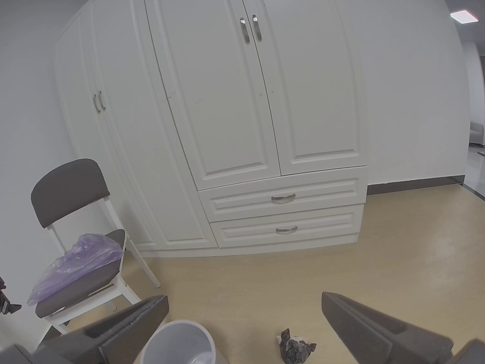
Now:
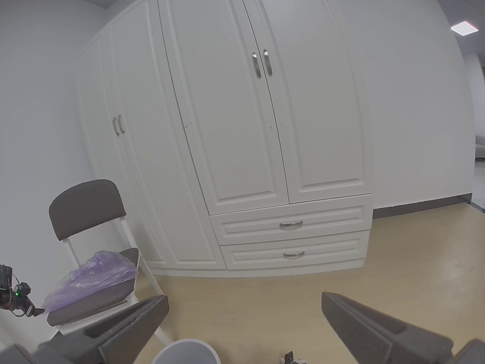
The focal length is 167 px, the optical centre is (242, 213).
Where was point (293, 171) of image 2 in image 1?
[284, 141]
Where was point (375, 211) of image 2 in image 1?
[369, 187]
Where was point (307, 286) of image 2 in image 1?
[301, 262]
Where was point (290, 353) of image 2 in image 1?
[286, 331]
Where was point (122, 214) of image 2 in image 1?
[106, 194]
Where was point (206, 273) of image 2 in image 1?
[197, 252]
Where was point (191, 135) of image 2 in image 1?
[176, 106]
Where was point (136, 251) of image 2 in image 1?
[122, 232]
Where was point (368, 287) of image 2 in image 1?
[362, 262]
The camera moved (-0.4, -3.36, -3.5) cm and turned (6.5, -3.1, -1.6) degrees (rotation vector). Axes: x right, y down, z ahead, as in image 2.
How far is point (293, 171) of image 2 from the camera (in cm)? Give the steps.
Same point in image 1: (284, 141)
Lens distortion: small
Without the rotation = (284, 141) rotated by (-6.5, 3.1, 1.6) degrees = (294, 163)
Disparity in y = 163 - 171 = -8 px, too small to triangulate
Depth ≈ 68.3 cm
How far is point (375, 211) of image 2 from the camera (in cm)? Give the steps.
Same point in image 1: (369, 187)
Lens distortion: too large to triangulate
Depth ≈ 117.3 cm
